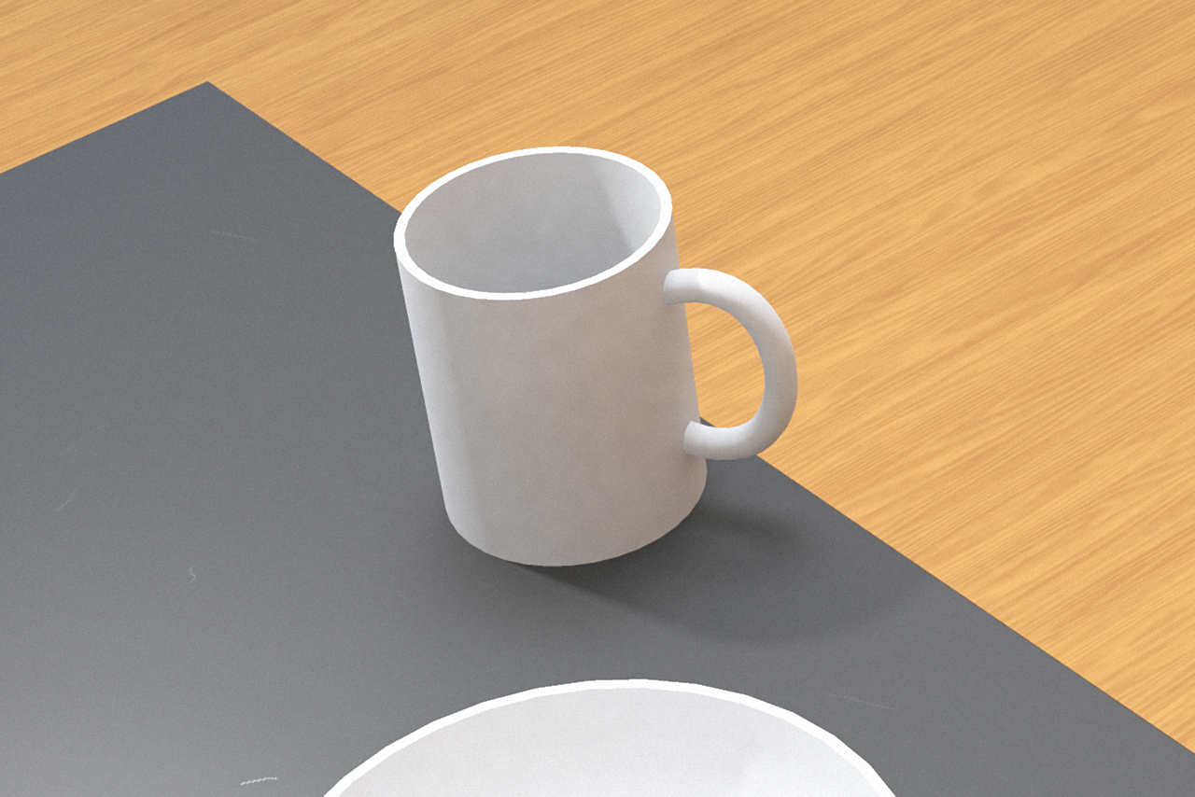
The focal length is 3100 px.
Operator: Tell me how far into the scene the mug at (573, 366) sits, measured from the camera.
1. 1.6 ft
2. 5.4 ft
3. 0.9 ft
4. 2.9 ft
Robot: 4
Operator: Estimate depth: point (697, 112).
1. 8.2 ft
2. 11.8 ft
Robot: 1
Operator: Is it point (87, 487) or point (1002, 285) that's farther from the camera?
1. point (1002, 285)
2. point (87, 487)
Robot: 1
